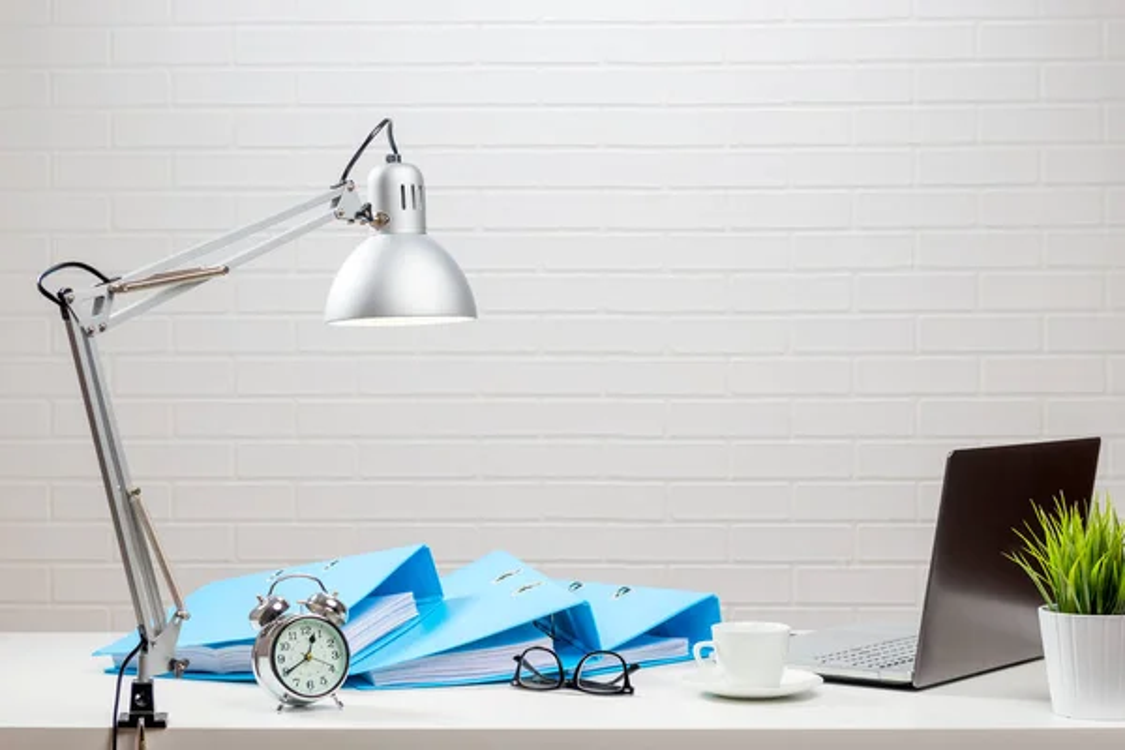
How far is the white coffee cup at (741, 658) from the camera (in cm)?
288.8
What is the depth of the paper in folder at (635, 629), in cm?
324.4
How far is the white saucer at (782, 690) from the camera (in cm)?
291.1
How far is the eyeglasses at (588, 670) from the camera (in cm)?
302.5
